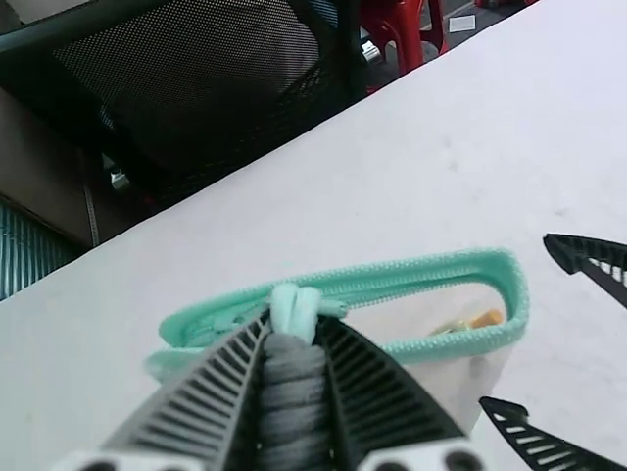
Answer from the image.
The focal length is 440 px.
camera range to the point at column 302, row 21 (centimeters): 64.5
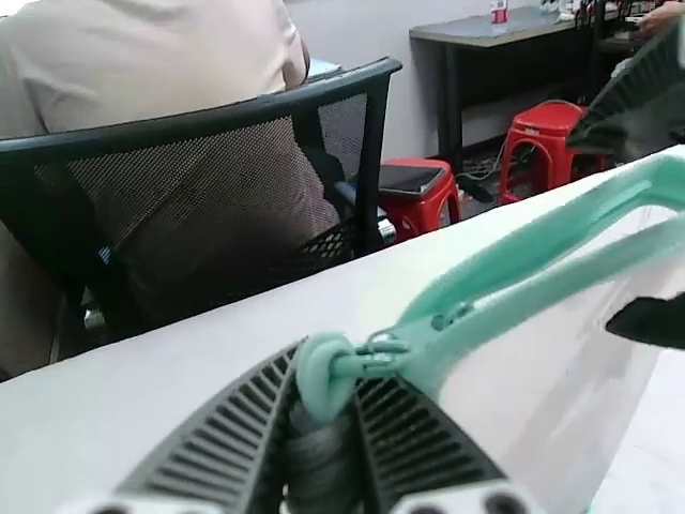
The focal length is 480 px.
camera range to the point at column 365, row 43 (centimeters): 205.0
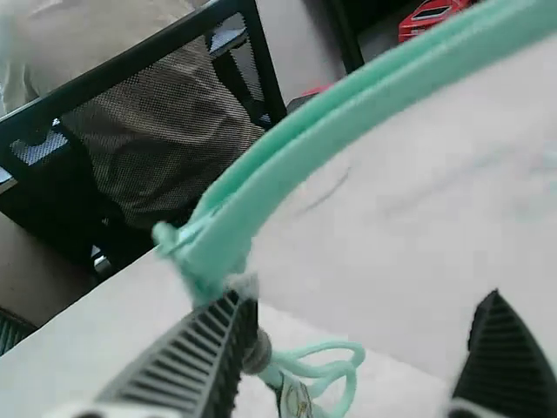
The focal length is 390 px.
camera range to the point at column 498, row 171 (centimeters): 33.2
